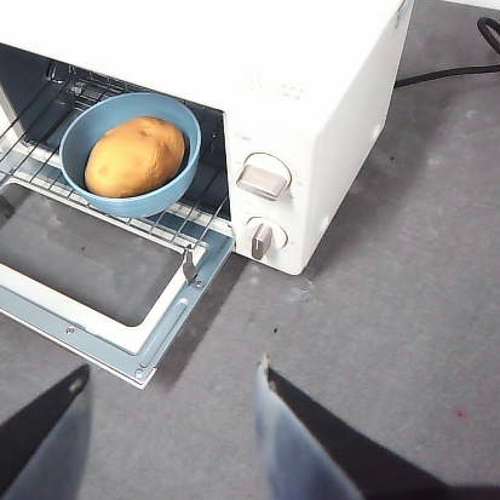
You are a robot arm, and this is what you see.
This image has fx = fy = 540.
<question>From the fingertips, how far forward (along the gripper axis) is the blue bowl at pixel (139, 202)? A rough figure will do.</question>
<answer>31cm more.</answer>
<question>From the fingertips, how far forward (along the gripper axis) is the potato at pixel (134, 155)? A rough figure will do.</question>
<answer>33cm more.</answer>
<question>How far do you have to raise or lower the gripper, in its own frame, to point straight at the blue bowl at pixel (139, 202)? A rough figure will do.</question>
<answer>It's 3cm down.</answer>
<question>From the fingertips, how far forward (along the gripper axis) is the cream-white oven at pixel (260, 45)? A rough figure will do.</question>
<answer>30cm more.</answer>
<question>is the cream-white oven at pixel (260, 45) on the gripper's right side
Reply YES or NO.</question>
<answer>YES</answer>
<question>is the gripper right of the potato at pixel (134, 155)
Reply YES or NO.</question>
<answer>YES</answer>
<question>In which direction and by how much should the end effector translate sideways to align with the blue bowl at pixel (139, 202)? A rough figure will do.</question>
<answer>Probably 3cm left.</answer>
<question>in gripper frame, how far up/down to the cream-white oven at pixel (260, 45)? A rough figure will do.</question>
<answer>You'd move 8cm up.</answer>
